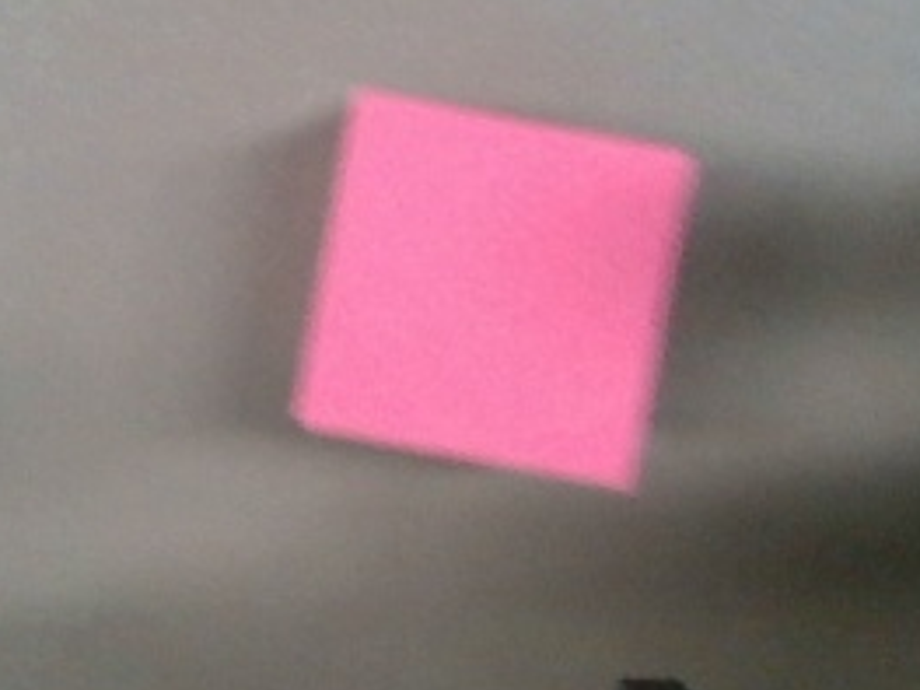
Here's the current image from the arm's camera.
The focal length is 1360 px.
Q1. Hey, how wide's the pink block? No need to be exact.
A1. 2 inches

